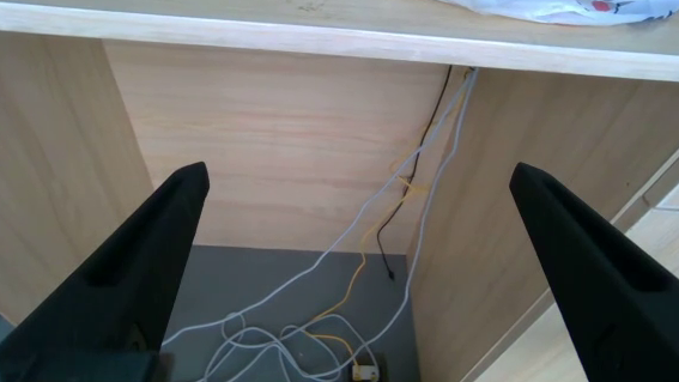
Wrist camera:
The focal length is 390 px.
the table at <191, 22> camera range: 26 cm
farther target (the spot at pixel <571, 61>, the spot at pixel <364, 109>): the spot at pixel <364, 109>
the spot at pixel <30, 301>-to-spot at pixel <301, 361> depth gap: 40 cm
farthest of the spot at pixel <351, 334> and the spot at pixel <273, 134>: the spot at pixel <351, 334>
